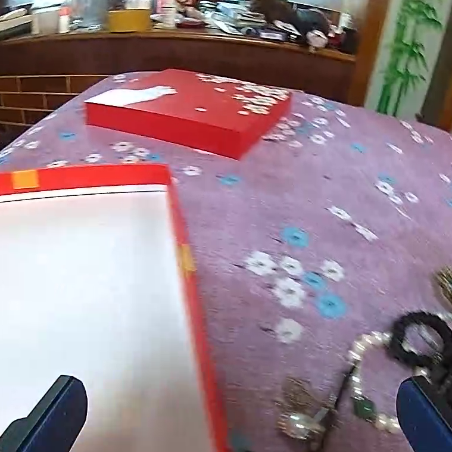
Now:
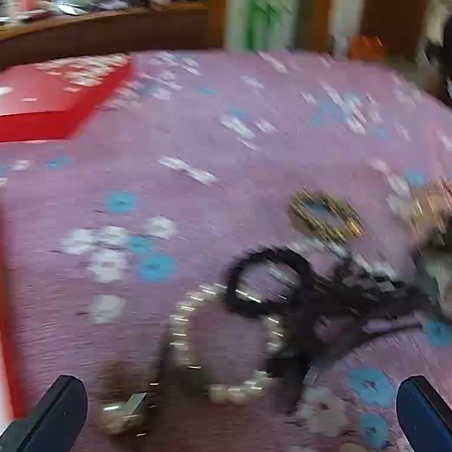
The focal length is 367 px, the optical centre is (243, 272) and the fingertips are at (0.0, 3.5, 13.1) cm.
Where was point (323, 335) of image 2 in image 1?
out of view
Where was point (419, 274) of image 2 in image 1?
out of view
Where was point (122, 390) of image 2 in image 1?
[304, 404]
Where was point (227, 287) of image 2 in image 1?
[390, 337]
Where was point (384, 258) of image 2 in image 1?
out of view
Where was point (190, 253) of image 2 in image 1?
[358, 300]
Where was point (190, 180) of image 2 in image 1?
[355, 233]
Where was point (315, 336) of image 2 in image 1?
out of view
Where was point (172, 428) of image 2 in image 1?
[340, 443]
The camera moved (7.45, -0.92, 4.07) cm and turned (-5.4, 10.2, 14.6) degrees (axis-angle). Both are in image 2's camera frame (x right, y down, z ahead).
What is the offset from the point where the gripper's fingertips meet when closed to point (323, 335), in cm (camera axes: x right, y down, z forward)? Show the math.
Same point in image 1: out of view, so can't triangulate
Estimated depth ≈ 18.7 cm
Right of the camera ≈ 4.2 cm
Down from the camera ≈ 3.3 cm
From the fingertips = (right, down, depth) - fingertips = (4.2, 3.3, 18.7) - (0.0, 3.5, 13.1) = (4.2, -0.2, 5.6) cm
Between the fingers? no
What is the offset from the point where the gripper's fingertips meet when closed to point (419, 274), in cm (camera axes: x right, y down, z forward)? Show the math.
Same point in image 1: out of view, so can't triangulate
Estimated depth ≈ 22.1 cm
Right of the camera ≈ 11.6 cm
Down from the camera ≈ 0.1 cm
From the fingertips = (right, down, depth) - fingertips = (11.6, 0.1, 22.1) - (0.0, 3.5, 13.1) = (11.6, -3.4, 9.0) cm
Between the fingers? no
